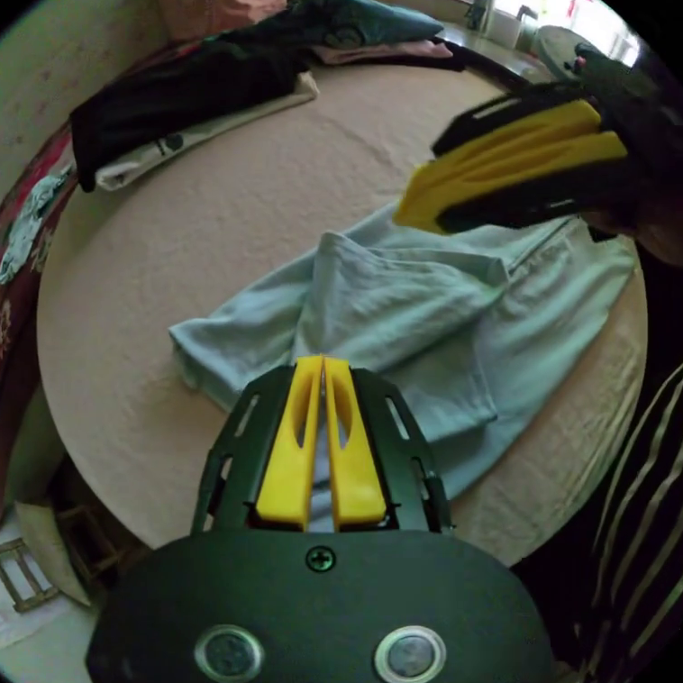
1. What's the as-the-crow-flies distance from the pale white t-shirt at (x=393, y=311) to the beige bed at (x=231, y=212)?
Roughly 0.182m.
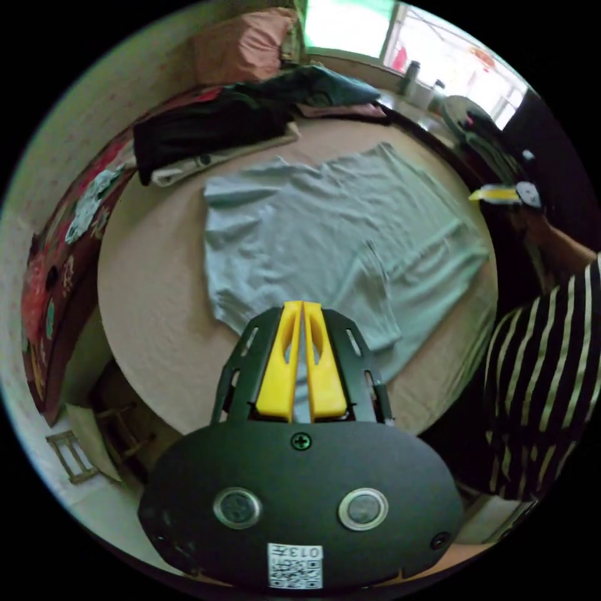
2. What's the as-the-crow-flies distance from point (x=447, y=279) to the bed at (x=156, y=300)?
Roughly 0.464m.
